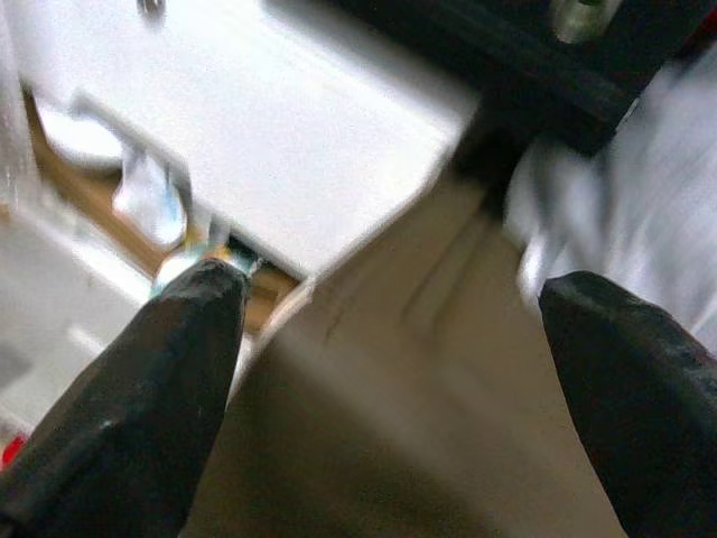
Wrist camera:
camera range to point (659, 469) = 6.5 cm
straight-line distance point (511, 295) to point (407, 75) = 14.1 cm
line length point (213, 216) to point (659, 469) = 36.7 cm
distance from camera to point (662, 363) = 6.5 cm
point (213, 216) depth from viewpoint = 38.4 cm
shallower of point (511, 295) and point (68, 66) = point (511, 295)
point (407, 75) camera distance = 25.7 cm
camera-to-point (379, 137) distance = 28.5 cm
